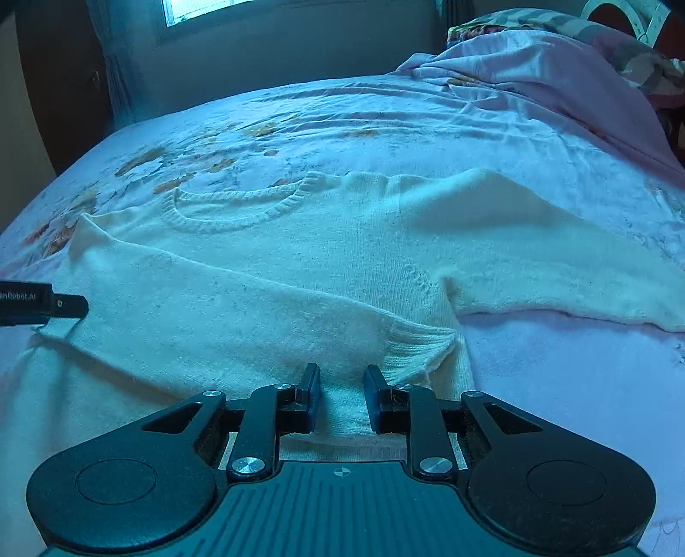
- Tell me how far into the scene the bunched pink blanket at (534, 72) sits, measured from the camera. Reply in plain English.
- Measured from the camera, the bunched pink blanket at (534, 72) is 430 mm away.
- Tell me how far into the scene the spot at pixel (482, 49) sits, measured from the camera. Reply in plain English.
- Measured from the camera, the spot at pixel (482, 49) is 550 mm away.
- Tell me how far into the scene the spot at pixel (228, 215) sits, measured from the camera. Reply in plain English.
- Measured from the camera, the spot at pixel (228, 215) is 289 mm away.
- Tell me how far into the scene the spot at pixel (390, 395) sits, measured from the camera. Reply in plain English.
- Measured from the camera, the spot at pixel (390, 395) is 98 mm away.
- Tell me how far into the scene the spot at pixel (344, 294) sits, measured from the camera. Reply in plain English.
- Measured from the camera, the spot at pixel (344, 294) is 191 mm away.
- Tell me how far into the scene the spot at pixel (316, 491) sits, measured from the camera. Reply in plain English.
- Measured from the camera, the spot at pixel (316, 491) is 50 mm away.
